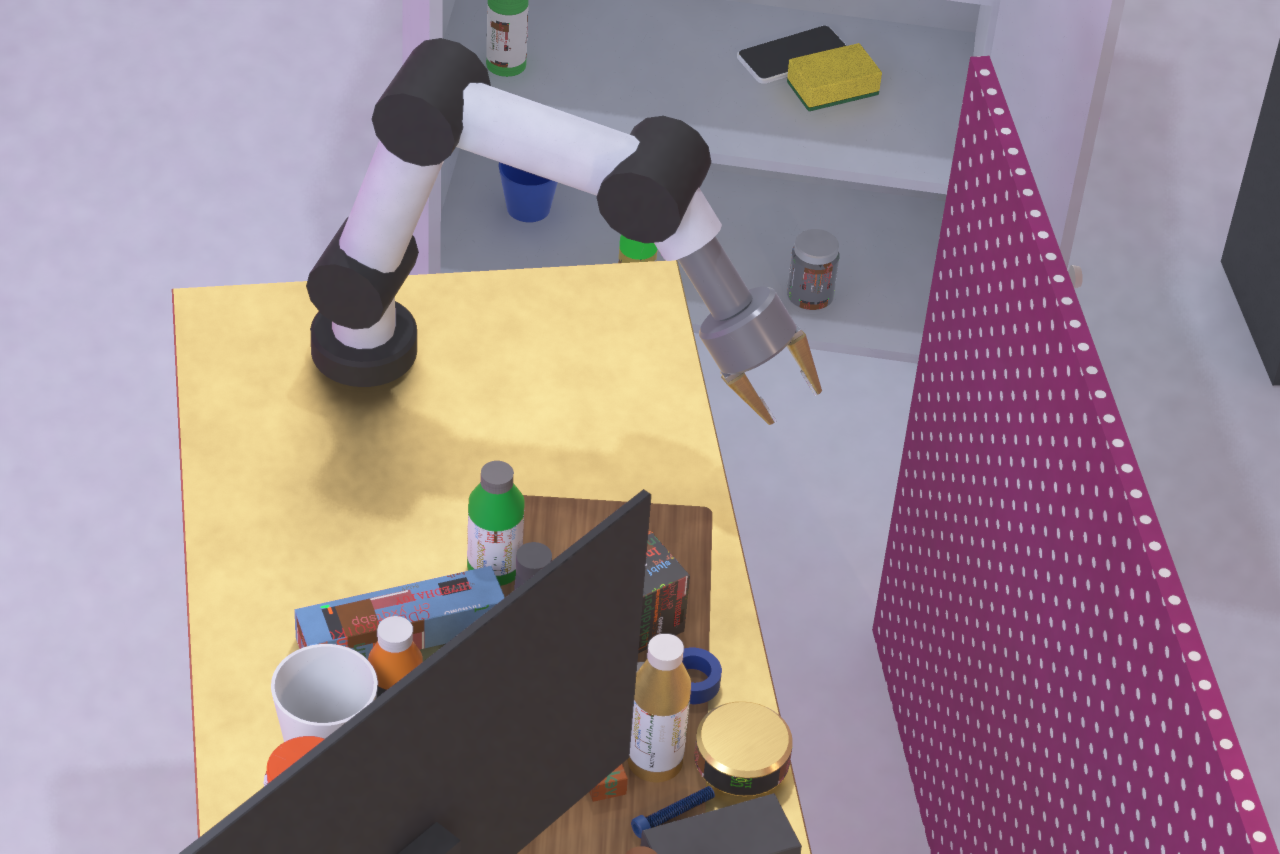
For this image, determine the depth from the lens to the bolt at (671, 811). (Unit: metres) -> ~2.53 m
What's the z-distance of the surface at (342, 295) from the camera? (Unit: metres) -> ~2.82 m
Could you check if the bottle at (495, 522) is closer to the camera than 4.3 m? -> yes
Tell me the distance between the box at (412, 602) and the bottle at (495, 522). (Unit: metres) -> ~0.10 m
